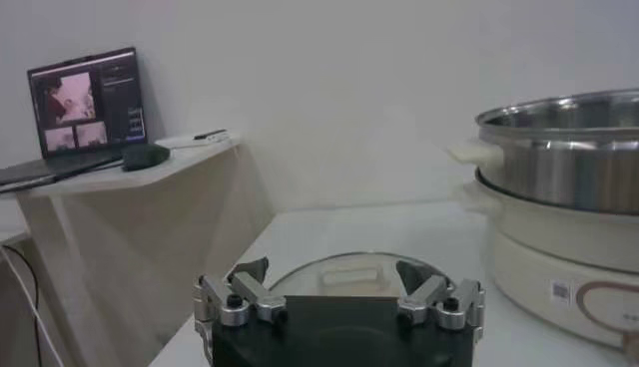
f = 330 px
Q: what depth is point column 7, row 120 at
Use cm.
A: 96.7 cm
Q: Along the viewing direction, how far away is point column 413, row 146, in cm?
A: 73.3 cm
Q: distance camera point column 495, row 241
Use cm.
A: 41.4 cm
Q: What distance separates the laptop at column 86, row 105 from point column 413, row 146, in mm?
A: 849 mm
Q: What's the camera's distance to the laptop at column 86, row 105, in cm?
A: 86.2 cm
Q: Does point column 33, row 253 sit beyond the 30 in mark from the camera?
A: yes
